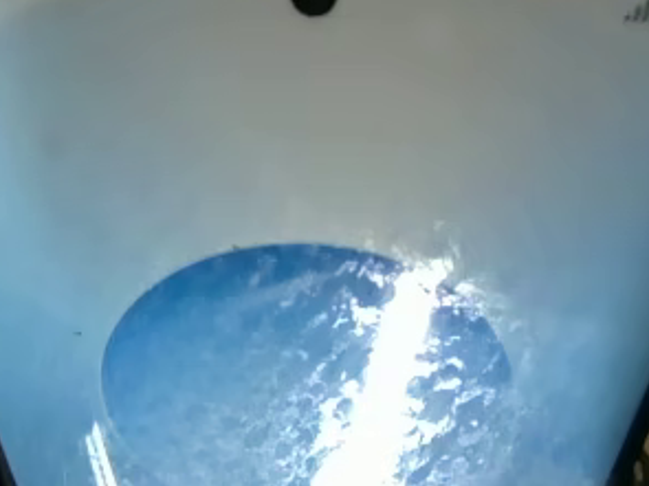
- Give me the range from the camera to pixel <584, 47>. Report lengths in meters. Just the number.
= 0.057
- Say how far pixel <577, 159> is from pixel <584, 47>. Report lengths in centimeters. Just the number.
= 1.0
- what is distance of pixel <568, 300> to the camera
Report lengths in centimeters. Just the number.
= 7.0
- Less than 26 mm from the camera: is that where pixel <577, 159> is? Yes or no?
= no
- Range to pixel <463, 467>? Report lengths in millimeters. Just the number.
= 83
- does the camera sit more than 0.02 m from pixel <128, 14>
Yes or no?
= yes
